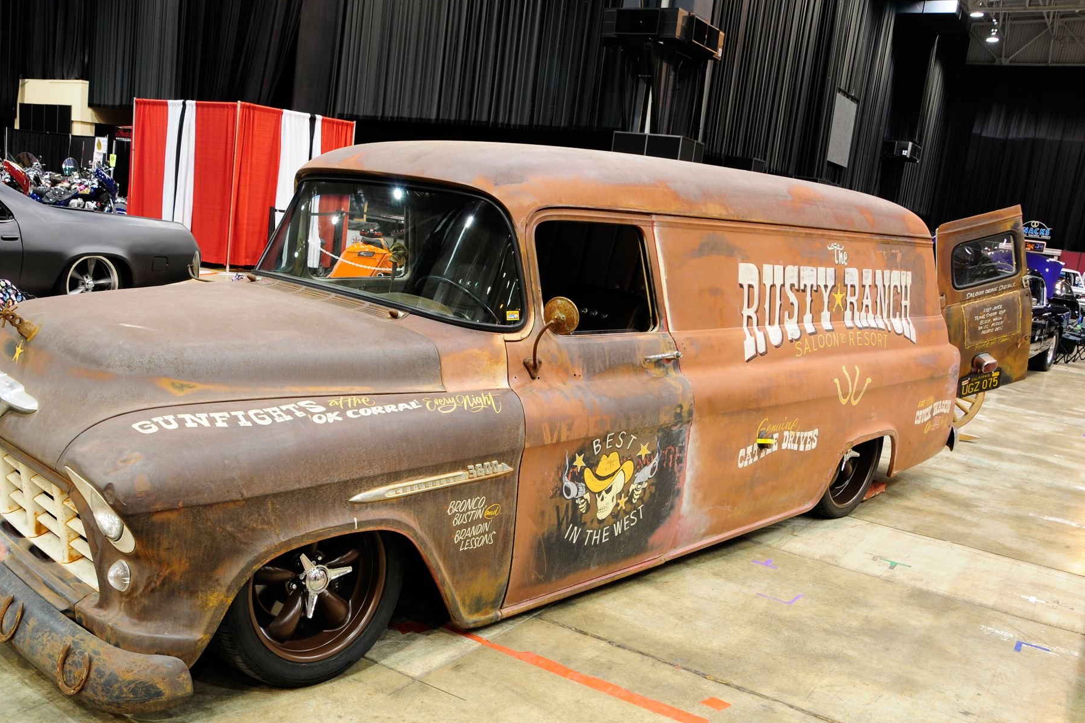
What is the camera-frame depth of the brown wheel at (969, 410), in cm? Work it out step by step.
Opposite edges: (982, 392), (957, 428)
True span across the view ~ 37.0 cm
Apparent span = sqrt((982 - 957)**2 + (428 - 392)**2) = 44 px
Focal length ~ 900 px
Depth = focal length * true span / apparent span = 900 * 37.0 / 44 = 756.8 cm
